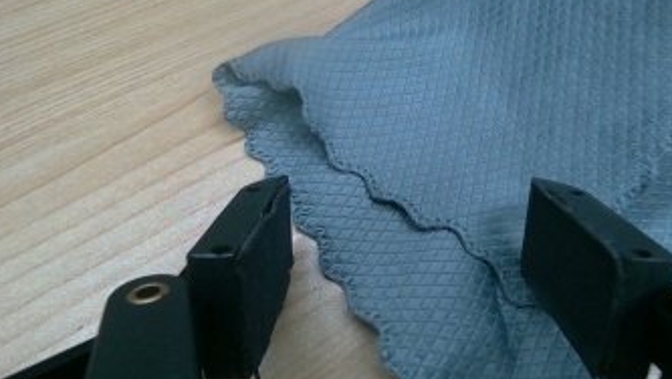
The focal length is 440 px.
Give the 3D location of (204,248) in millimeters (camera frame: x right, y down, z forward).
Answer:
(-20, 9, 68)

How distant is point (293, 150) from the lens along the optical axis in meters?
0.110

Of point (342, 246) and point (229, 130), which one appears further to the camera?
point (229, 130)

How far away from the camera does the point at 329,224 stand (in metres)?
0.099

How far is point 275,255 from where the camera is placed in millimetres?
83

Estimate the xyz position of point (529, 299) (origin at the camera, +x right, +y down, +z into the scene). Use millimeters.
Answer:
(39, 22, 86)

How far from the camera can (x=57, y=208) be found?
120 millimetres

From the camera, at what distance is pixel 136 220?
117 millimetres

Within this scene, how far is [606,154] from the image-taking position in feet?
0.369

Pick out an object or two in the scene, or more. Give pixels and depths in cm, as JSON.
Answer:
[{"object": "cloth", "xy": [503, 95], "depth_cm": 11.7}]

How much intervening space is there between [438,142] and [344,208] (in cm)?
3.0

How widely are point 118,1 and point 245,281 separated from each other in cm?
14.2

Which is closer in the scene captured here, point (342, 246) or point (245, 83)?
point (342, 246)

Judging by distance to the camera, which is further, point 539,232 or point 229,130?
point 229,130

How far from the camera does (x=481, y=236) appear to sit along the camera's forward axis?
0.307ft

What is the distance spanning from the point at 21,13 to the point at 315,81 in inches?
4.85

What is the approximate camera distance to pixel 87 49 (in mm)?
150

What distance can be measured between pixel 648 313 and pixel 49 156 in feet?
0.479
